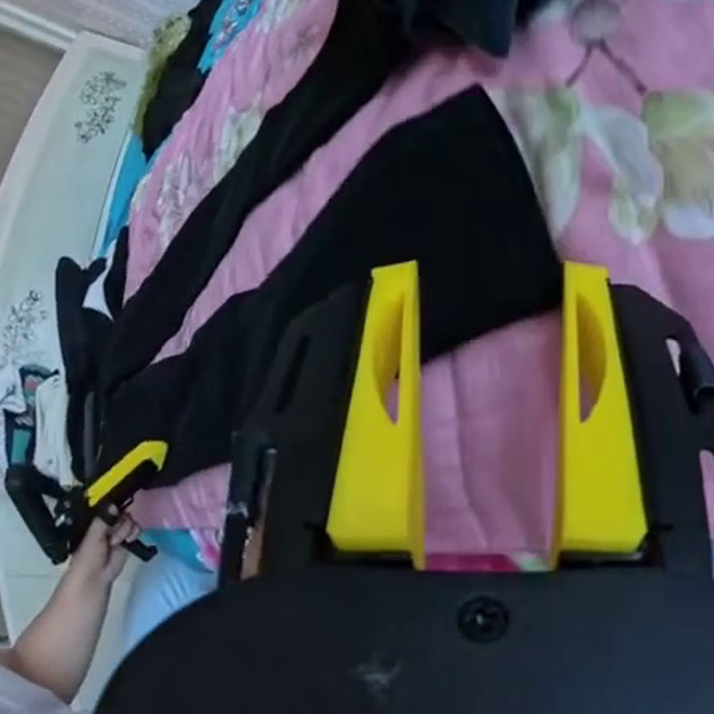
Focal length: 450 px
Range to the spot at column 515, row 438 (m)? That's 0.172 m.
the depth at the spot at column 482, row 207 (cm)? The spot at column 482, row 207 sits about 18.6 cm away.
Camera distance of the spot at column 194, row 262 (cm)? Approximately 53.9 cm.
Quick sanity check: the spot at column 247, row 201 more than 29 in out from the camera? no
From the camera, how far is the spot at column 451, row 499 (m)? Depth: 0.199 m.
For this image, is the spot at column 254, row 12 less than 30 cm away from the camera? no
